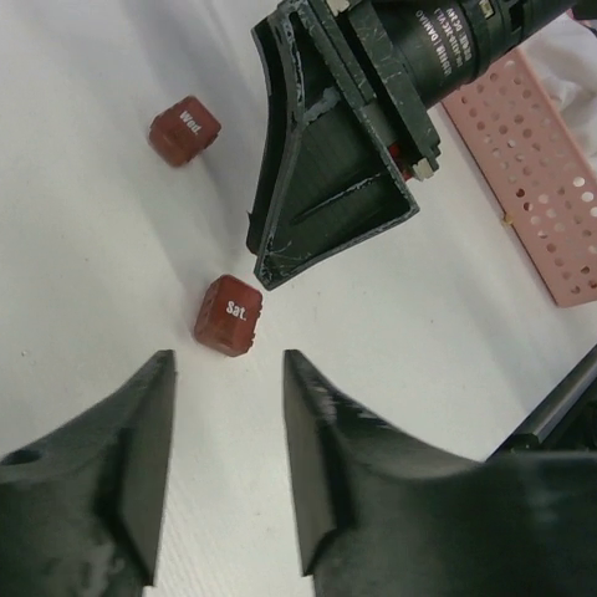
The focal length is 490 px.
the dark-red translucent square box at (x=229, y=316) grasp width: 3.0 cm
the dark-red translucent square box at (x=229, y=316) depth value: 25.3 cm
